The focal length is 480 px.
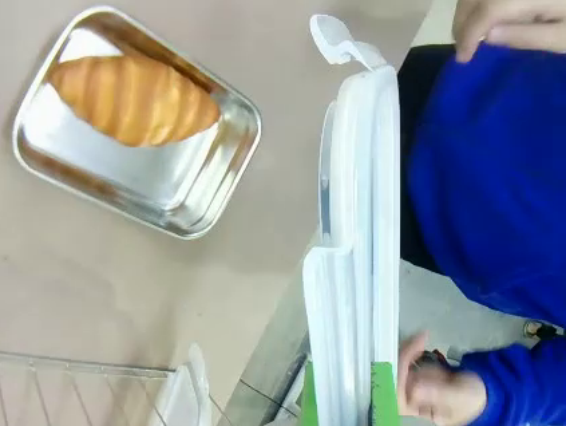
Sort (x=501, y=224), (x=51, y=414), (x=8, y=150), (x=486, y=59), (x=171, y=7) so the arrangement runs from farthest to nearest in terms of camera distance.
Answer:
(x=486, y=59)
(x=501, y=224)
(x=51, y=414)
(x=171, y=7)
(x=8, y=150)

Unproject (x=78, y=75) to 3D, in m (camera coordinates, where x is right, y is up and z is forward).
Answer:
(-0.152, 0.103, 0.330)

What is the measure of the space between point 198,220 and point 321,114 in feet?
0.596

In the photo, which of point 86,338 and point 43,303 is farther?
point 86,338

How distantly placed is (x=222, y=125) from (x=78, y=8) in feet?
0.540

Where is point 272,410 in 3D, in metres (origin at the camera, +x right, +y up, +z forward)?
(-0.054, -0.848, 1.976)

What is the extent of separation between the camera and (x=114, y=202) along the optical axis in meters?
0.383

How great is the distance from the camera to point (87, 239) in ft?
1.306

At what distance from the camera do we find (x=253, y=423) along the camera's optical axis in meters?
1.944

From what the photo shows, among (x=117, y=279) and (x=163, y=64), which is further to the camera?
(x=117, y=279)

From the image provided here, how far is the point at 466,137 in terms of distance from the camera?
1.638 feet

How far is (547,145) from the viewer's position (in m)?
0.430

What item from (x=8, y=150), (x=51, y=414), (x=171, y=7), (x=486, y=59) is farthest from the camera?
(x=486, y=59)

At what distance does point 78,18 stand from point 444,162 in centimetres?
39.8

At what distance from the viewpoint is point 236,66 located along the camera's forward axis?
0.435 meters

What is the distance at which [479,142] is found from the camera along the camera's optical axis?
0.487 meters

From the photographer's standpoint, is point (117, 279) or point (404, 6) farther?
point (404, 6)

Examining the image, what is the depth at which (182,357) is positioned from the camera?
495 mm

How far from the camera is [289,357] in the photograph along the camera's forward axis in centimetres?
192.2

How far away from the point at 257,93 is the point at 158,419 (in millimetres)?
361

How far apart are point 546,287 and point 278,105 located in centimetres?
32.9

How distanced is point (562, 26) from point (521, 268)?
9.89 inches

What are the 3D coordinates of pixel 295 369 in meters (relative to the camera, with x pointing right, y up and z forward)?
(0.046, -0.653, 1.967)
